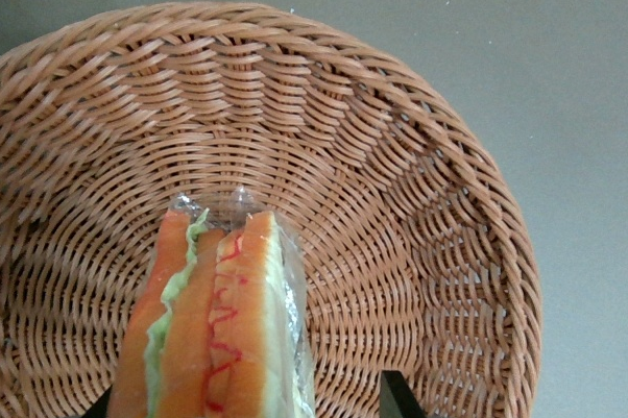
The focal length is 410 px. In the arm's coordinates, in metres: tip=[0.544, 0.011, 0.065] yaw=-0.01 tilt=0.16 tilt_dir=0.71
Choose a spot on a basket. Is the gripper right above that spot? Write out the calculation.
Basket: pixel (133, 107)
Where the gripper would land: (267, 380)
Offset right in the image ~ -0.058 m
Offset up in the image ~ 0.117 m
Image right, in the arm's axes = (cos(yaw), sin(yaw)) = (cos(-0.01), sin(-0.01)) = (1.000, -0.010)
Image up, in the arm's axes = (-sin(yaw), cos(yaw)) = (0.010, 1.000)
Move = offset right * image right + offset up * image up = -0.058 * (1.000, -0.010) + 0.117 * (0.010, 1.000) = (-0.057, 0.118) m
New position = tip + move = (0.544, 0.011) + (-0.057, 0.118) = (0.487, 0.129) m
Distance to move = sqrt((-0.057)**2 + 0.118**2) = 0.131 m
Lined up (within 0.02 m)? 0.131 >= 0.02, so no
